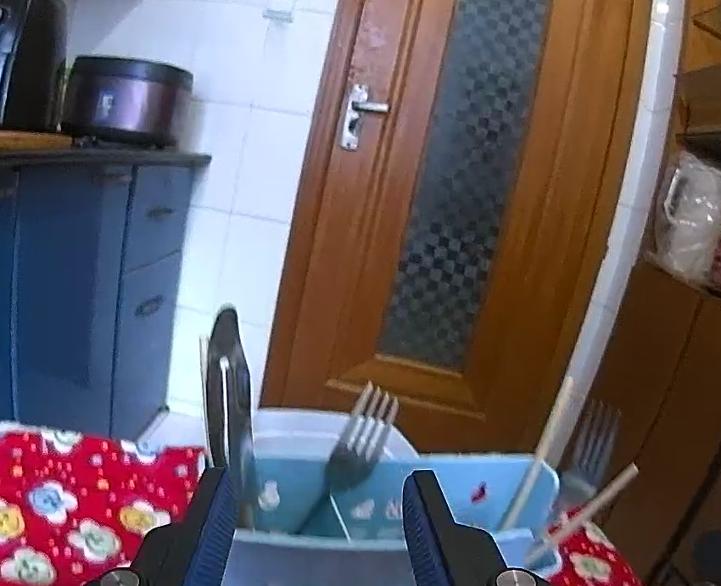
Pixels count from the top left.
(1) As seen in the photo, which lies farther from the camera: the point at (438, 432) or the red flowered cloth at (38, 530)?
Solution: That's the point at (438, 432).
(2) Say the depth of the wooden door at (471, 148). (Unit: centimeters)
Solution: 135.5cm or so.
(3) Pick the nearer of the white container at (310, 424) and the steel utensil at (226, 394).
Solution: It's the steel utensil.
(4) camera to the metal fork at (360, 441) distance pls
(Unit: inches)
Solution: The metal fork at (360, 441) sits about 9.6in away.
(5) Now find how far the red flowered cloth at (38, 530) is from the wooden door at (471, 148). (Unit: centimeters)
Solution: ~130.9cm
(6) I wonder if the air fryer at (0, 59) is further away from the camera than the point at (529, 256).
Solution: No.
